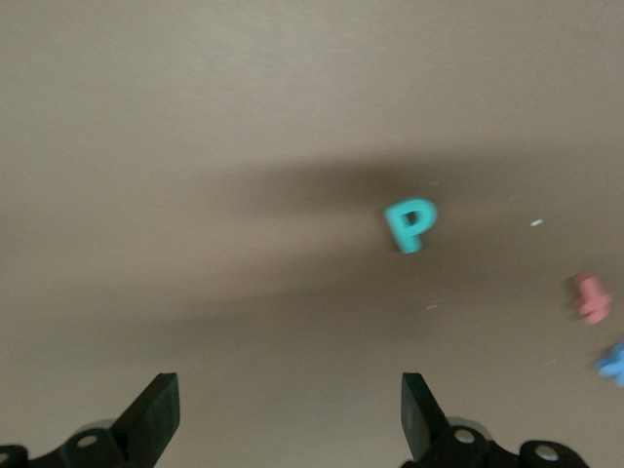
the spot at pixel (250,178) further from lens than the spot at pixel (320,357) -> no
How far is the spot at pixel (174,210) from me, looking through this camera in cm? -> around 23.7 cm
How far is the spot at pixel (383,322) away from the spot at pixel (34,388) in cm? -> around 26.6 cm
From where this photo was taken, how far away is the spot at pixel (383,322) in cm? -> around 25.6 cm
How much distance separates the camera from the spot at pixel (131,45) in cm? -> around 20.8 cm
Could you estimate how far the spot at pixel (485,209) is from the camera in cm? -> around 23.0 cm
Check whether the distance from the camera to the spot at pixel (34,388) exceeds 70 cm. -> no
